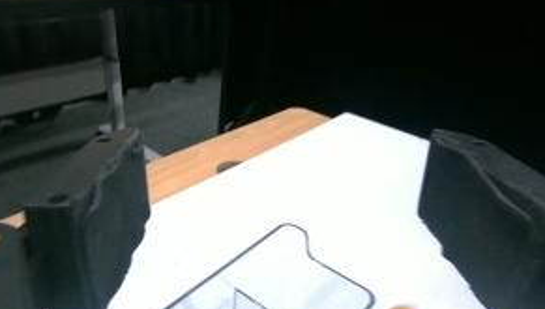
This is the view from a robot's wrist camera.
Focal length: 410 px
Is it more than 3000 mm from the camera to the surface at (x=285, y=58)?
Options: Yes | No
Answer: No
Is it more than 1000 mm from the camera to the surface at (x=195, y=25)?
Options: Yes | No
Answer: Yes
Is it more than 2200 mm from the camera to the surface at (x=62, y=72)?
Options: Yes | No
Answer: No
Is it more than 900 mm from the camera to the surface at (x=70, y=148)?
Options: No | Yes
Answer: Yes
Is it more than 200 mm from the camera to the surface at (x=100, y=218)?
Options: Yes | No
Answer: No
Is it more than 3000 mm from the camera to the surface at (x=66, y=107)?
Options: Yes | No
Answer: No
